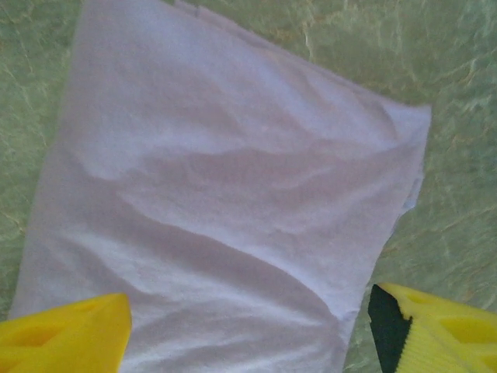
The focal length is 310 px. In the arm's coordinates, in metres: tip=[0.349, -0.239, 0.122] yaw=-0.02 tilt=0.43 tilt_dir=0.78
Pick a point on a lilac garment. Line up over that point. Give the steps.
Lilac garment: pixel (227, 184)
Where the gripper would land: (200, 220)
Gap right in the picture ≈ 0.017 m
Gap up in the picture ≈ 0.022 m
Picture right, in the arm's axes = (cos(yaw), sin(yaw)) = (cos(-0.02), sin(-0.02)) = (1.000, -0.020)
Picture up, in the arm's axes = (-sin(yaw), cos(yaw)) = (0.020, 1.000)
Move = gap right × picture right + gap up × picture up = 0.017 × (1.000, -0.020) + 0.022 × (0.020, 1.000) = (0.017, 0.022) m
New position = tip + move = (0.349, -0.239) + (0.017, 0.022) = (0.366, -0.217) m
Length of the move = √(0.017² + 0.022²) = 0.028 m
Already lined up (within 0.02 m)? 0.028 ≥ 0.02, so no
